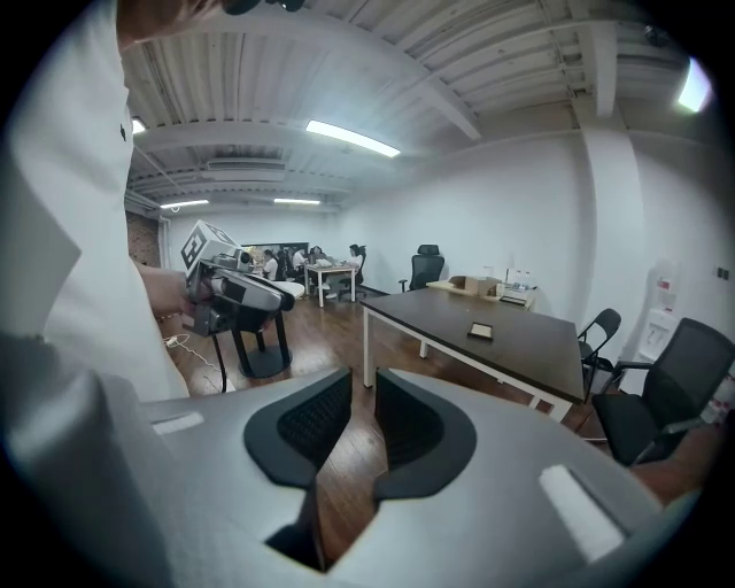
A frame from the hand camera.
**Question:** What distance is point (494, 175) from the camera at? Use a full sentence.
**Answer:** The camera depth at point (494, 175) is 148 centimetres.

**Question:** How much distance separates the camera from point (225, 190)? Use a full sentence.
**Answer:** From the viewpoint of this photo, point (225, 190) is 303 centimetres away.

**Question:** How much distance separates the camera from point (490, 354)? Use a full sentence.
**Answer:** The distance between the lens and point (490, 354) is 48 centimetres.

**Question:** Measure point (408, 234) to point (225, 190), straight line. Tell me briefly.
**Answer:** Straight-line distance, point (408, 234) to point (225, 190): 422 centimetres.

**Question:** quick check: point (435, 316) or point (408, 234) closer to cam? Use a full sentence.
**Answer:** Comparing how far point (435, 316) and point (408, 234) are from the camera, the nearer is point (435, 316).

